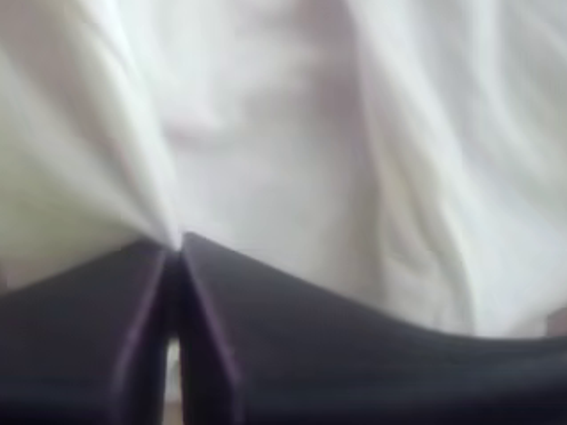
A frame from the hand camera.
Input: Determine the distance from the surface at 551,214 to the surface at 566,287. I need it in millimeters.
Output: 26
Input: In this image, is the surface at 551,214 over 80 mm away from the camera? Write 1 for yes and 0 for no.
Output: 1
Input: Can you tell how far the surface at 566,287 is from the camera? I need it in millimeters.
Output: 181
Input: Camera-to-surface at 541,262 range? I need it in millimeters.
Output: 177
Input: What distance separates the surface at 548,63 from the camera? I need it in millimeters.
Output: 159
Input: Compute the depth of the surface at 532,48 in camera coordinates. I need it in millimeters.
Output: 158
